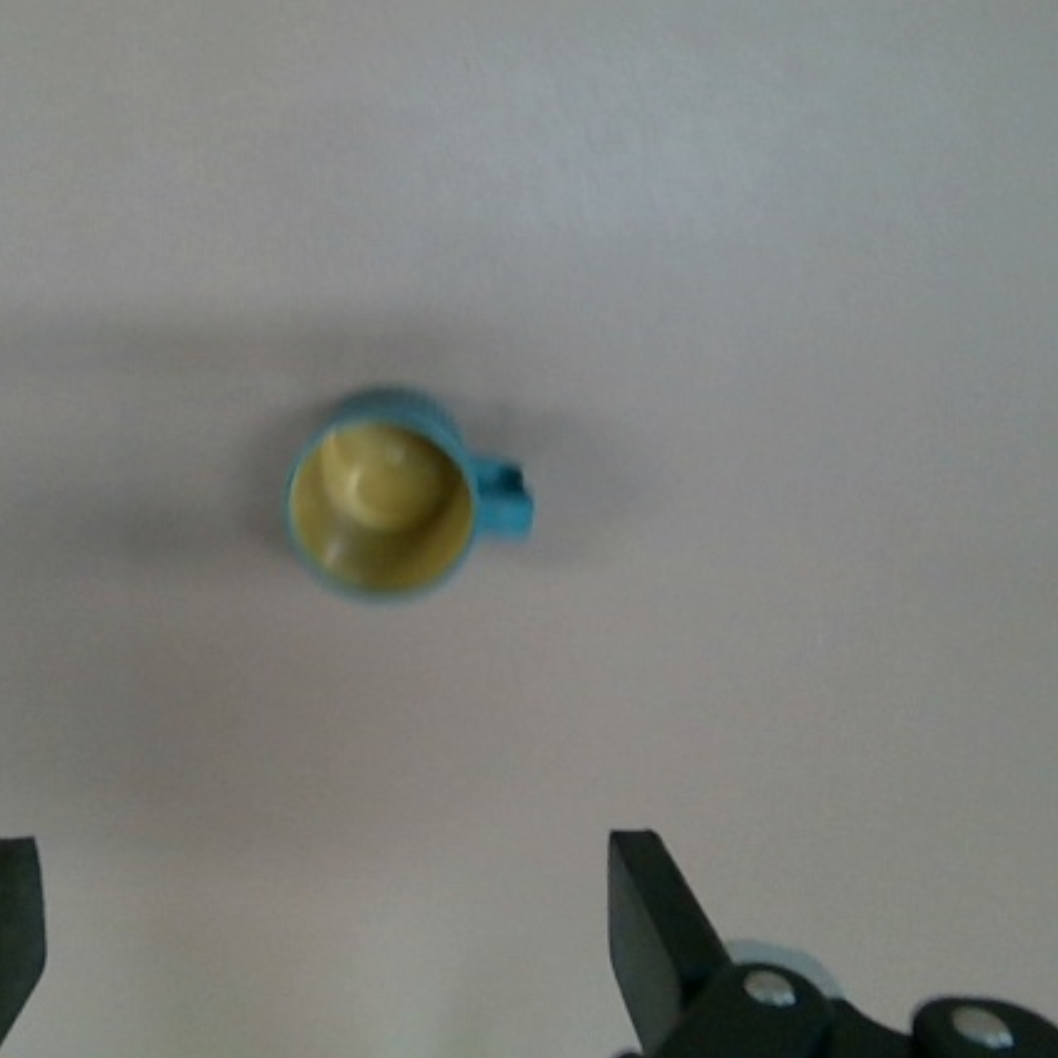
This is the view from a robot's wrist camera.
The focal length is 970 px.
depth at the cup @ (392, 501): 0.49m
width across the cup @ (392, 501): 0.10m
